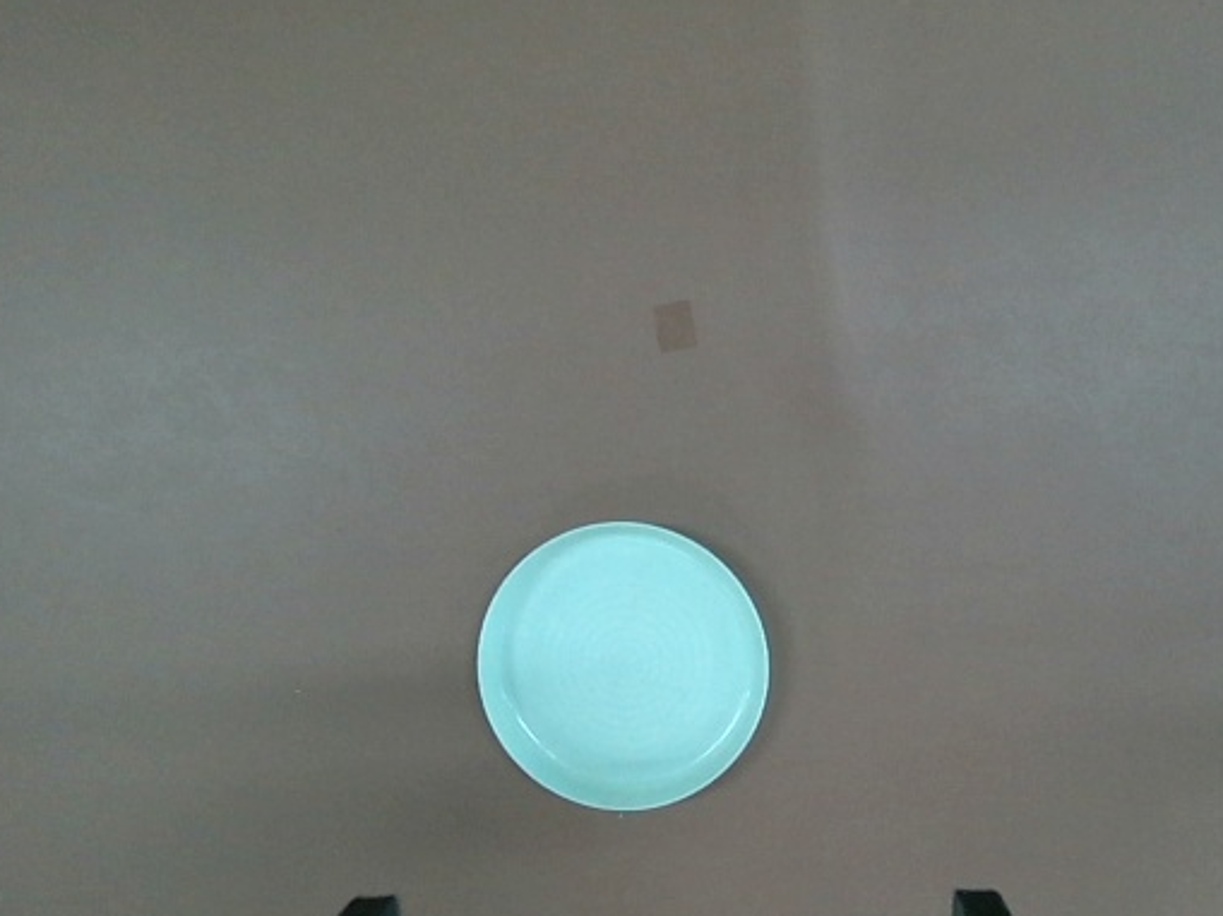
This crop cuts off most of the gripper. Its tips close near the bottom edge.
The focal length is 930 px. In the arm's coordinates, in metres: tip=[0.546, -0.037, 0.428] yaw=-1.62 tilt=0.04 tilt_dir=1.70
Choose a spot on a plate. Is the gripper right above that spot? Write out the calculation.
Plate: pixel (623, 655)
Where the gripper would land: (748, 593)
Error right in the image ≈ -0.081 m
Error up in the image ≈ -0.041 m
Image right, in the arm's axes = (cos(yaw), sin(yaw)) = (cos(-1.62), sin(-1.62)) = (-0.049, -0.999)
Image up, in the arm's axes = (-sin(yaw), cos(yaw)) = (0.999, -0.049)
Move = error right × image right + error up × image up = -0.081 × (-0.049, -0.999) + (-0.041) × (0.999, -0.049) = (-0.037, 0.083) m
New position = tip + move = (0.546, -0.037) + (-0.037, 0.083) = (0.509, 0.046) m
Length of the move = √((-0.037)² + 0.083²) = 0.091 m
Lined up (within 0.02 m)? 0.091 ≥ 0.02, so no
